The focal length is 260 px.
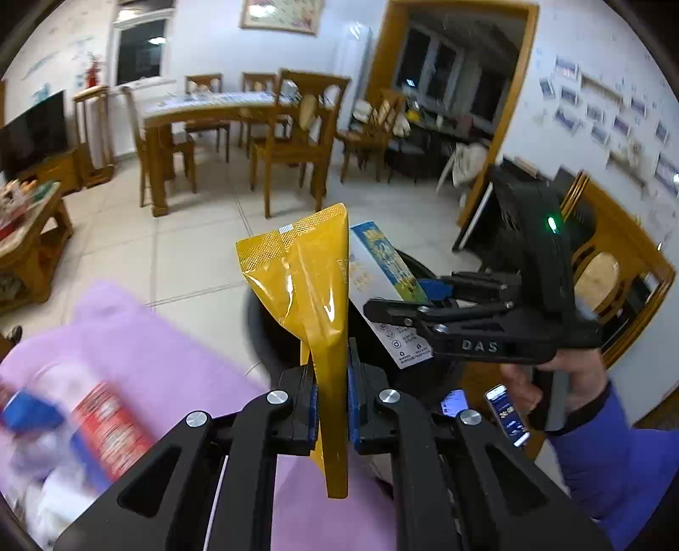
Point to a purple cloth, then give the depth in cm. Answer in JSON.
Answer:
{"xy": [169, 356], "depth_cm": 21.7}

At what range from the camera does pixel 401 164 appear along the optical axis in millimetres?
2804

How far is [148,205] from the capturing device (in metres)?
1.611

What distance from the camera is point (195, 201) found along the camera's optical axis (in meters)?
1.742

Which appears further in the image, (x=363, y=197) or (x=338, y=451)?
(x=363, y=197)

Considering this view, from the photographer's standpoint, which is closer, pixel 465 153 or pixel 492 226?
pixel 492 226

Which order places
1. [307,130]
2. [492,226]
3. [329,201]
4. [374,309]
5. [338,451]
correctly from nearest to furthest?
[338,451], [374,309], [307,130], [492,226], [329,201]

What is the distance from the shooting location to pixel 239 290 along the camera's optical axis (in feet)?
4.067

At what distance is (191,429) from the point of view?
0.060 metres

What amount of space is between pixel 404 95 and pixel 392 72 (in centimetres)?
130.2

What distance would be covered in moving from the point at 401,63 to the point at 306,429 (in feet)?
15.184

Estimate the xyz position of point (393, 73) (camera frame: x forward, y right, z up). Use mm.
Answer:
(2710, 815, 2928)

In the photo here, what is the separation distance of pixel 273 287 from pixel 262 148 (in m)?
1.672

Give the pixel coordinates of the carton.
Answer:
[382,271]

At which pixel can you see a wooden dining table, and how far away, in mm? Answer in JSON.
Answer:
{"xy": [203, 114], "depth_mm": 1210}

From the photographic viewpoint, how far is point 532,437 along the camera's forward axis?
0.121m

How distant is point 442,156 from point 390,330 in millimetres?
3585

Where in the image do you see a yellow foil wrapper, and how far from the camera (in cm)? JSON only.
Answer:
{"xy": [309, 288], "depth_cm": 12.2}

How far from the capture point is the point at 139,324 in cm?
22.9

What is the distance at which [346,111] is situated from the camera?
9.317 feet

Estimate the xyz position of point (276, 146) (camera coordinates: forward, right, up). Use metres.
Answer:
(1.496, -0.377, 0.892)
